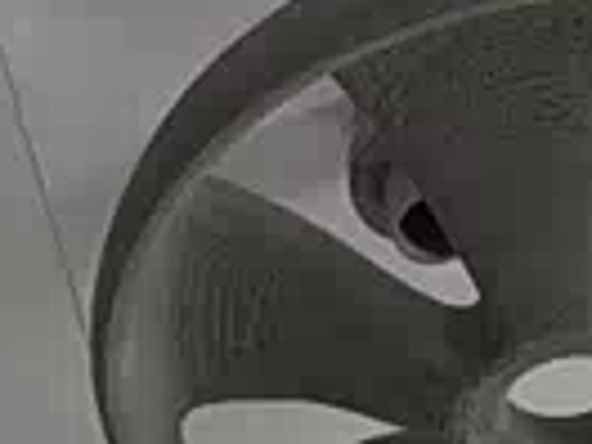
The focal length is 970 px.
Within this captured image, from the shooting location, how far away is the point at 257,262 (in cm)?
29.7

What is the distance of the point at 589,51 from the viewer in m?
0.238

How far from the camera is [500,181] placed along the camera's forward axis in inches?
10.21

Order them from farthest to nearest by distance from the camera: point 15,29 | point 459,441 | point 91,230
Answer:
1. point 91,230
2. point 15,29
3. point 459,441

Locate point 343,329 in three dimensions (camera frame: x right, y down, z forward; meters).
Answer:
(0.015, 0.032, 0.297)

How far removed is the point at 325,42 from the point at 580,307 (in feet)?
0.348

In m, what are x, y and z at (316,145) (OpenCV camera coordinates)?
(0.011, -0.041, 0.514)

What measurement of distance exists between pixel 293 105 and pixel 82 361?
203 millimetres

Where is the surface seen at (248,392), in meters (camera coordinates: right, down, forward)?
(-0.014, 0.054, 0.317)

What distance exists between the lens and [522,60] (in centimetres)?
24.2

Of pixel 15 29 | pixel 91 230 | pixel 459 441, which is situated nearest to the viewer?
pixel 459 441

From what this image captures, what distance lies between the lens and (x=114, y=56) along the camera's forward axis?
488 mm

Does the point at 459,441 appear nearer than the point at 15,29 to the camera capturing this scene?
Yes

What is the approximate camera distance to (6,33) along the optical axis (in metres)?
0.482

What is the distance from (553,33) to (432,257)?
0.655 feet

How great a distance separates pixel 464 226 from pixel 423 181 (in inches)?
0.66

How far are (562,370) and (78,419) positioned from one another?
0.295m

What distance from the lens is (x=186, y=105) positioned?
0.255 m

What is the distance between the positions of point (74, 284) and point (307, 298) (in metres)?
0.288

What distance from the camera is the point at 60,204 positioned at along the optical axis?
20.85 inches

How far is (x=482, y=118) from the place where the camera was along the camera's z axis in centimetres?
25.2

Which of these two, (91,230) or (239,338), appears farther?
(91,230)

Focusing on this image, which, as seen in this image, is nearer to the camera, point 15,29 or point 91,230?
point 15,29
